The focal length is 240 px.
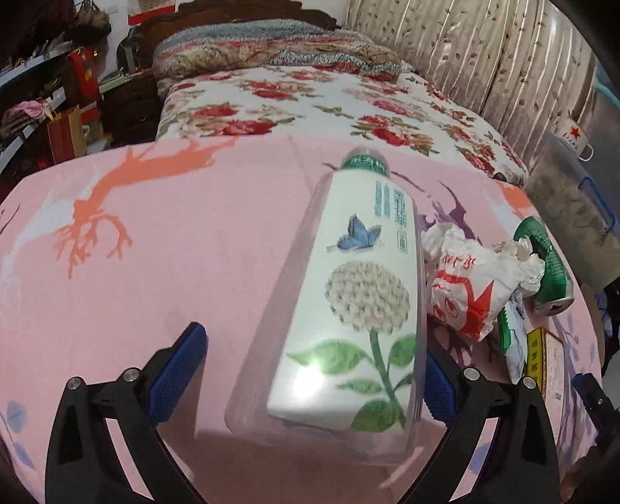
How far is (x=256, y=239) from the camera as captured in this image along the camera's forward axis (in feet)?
0.530

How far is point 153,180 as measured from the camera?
0.189 m

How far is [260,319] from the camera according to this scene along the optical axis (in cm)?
12.8

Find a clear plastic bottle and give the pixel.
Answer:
(360, 295)

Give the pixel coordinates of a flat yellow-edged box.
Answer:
(543,361)

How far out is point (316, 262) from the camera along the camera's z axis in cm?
8.3

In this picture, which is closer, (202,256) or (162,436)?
(162,436)

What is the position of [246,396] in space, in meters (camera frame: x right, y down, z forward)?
(-0.028, 0.066, 0.100)

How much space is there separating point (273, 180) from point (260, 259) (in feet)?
0.292

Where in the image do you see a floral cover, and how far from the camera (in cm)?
[310,101], 56.0 cm

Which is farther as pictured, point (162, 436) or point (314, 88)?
point (314, 88)

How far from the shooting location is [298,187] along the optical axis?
20.5 centimetres

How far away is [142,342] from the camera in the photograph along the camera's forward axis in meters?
0.105

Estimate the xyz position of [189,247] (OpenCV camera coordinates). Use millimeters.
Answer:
(-78, -9, 148)

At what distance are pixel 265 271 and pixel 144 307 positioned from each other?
80 mm

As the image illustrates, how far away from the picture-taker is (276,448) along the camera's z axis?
0.288 feet

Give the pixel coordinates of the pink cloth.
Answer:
(155, 248)

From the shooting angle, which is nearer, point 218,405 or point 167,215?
point 218,405

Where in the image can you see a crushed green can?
(546,268)

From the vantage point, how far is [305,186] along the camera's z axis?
20.8 cm

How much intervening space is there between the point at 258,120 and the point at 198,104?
0.219 meters

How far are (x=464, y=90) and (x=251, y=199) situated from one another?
154.8 cm
